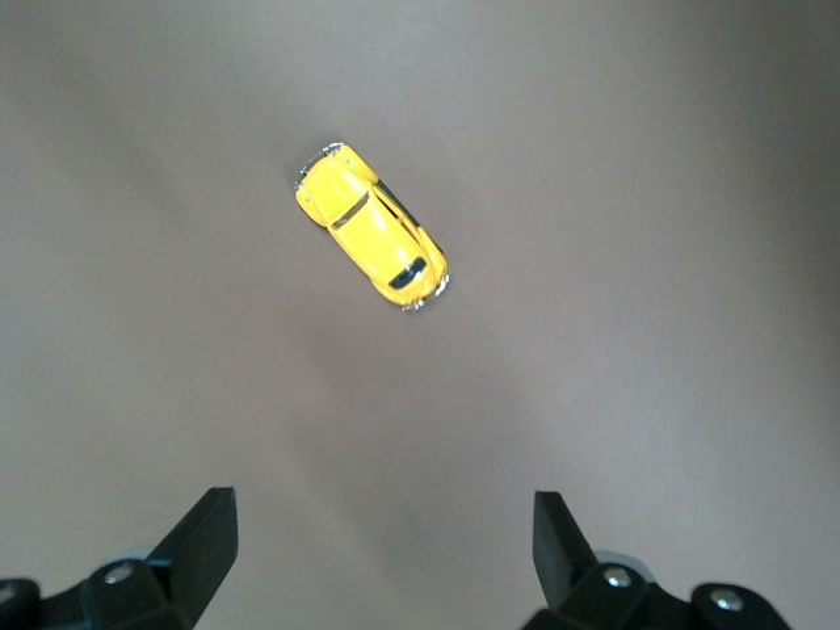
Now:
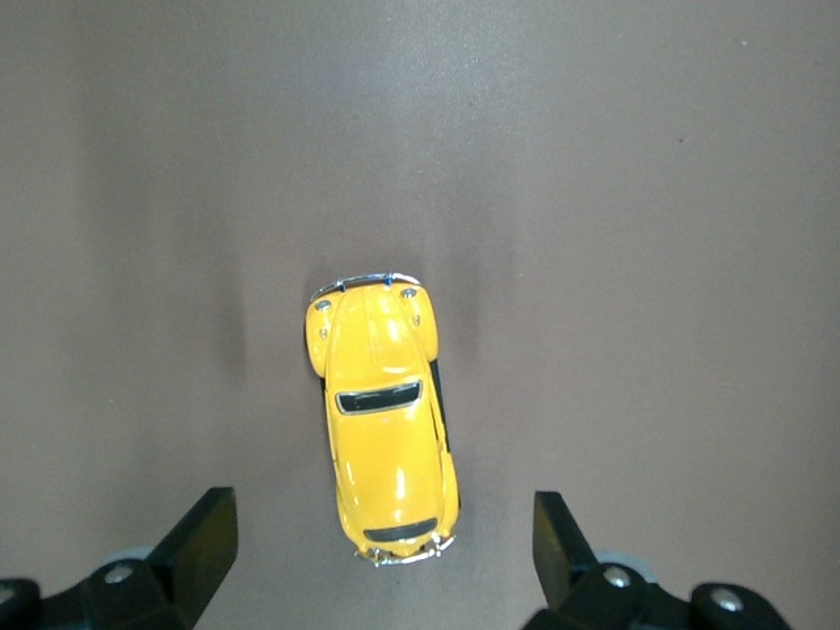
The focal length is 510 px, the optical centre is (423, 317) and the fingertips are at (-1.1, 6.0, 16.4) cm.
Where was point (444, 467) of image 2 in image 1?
[412, 230]
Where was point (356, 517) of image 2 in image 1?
[380, 280]
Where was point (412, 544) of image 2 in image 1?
[423, 280]
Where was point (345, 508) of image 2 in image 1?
[373, 279]
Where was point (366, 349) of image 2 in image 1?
[332, 193]
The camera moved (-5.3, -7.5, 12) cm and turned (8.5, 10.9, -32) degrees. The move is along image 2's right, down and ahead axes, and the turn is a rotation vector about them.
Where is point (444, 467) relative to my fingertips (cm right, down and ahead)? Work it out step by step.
Same point in image 1: (412, 230)
Lens distortion: small
With the camera's turn undone = (412, 230) rotated by (-8.5, -10.9, 32) degrees = (347, 283)
Parallax in y = 283 - 467 = -184 px
Pixels from centre = 283 - 317 = -34 px
Depth = (focal length · move down - pixels from centre · move ahead) / parallax = (510 · (-7.5) - (-34) · 12) / (-184) = (-3825 - (-408)) / (-184) = -3417 / (-184) = 18.6 cm
Right of the camera = (x - centre x) · depth / focal length = (444 - 423) · 18.6 / 510 = 0.8 cm
Down from the camera = (y - centre y) · depth / focal length = (467 - 317) · 18.6 / 510 = 5.5 cm
From the fingertips = (right, down, depth) - fingertips = (0.8, 5.5, 18.6) - (-1.1, 6.0, 16.4) = (1.9, -0.5, 2.2) cm
Between the fingers? no
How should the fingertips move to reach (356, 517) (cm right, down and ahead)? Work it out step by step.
Same point in image 1: (380, 280)
Lens distortion: small
With the camera's turn undone = (380, 280) rotated by (-8.5, -10.9, 32) degrees = (291, 307)
Parallax in y = 307 - 517 = -210 px
Pixels from centre = 307 - 317 = -10 px
Depth = (focal length · move down - pixels from centre · move ahead) / parallax = (510 · (-7.5) - (-10) · 12) / (-210) = (-3825 - (-120)) / (-210) = -3705 / (-210) = 17.6 cm
Right of the camera = (x - centre x) · depth / focal length = (356 - 423) · 17.6 / 510 = -2.3 cm
Down from the camera = (y - centre y) · depth / focal length = (517 - 317) · 17.6 / 510 = 6.9 cm
From the fingertips = (right, down, depth) - fingertips = (-2.3, 6.9, 17.6) - (-1.1, 6.0, 16.4) = (-1.2, 0.9, 1.2) cm
Between the fingers? maybe
